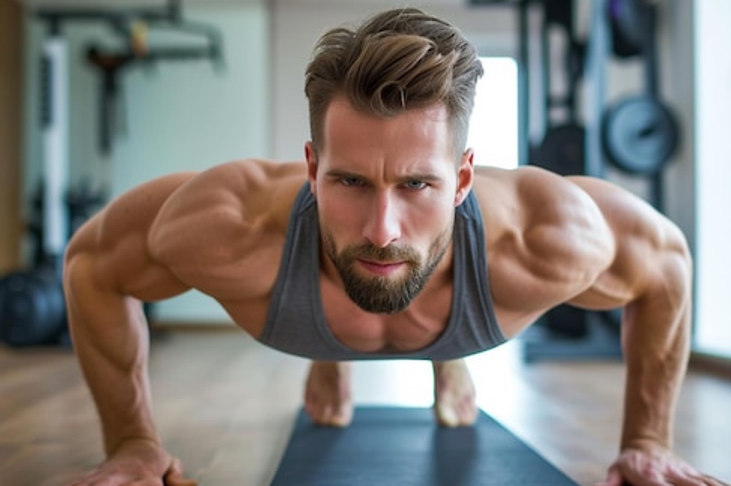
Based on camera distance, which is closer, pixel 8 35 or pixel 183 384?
pixel 183 384

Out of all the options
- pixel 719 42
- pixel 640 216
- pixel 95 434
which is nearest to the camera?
pixel 640 216

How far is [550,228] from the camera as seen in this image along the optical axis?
4.39 feet

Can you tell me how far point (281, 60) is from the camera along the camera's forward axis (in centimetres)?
553

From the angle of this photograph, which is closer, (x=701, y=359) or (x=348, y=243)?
(x=348, y=243)

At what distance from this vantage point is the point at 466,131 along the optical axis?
48.9 inches

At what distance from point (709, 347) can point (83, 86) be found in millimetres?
4304

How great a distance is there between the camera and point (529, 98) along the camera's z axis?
434cm

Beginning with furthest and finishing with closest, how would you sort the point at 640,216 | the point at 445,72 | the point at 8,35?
1. the point at 8,35
2. the point at 640,216
3. the point at 445,72

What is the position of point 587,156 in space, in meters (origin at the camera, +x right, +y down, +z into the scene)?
(0.99, -0.38, 3.60)

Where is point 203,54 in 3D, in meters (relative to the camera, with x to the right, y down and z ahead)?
(-1.03, -1.19, 5.23)

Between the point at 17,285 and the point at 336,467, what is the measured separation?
10.5 ft

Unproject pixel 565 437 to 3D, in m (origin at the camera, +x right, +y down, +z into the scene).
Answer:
(0.48, 0.47, 1.94)

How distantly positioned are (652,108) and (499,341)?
2334mm

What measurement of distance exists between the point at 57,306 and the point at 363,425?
275 cm

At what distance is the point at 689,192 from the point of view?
3511mm

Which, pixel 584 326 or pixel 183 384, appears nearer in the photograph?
pixel 183 384

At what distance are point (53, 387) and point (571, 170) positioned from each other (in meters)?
2.35

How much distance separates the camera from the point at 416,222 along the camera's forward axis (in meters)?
1.16

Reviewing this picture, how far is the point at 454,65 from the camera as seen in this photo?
1.18m

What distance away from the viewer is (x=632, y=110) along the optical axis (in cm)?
340

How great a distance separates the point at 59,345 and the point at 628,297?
3.60 meters

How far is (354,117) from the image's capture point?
1.14m
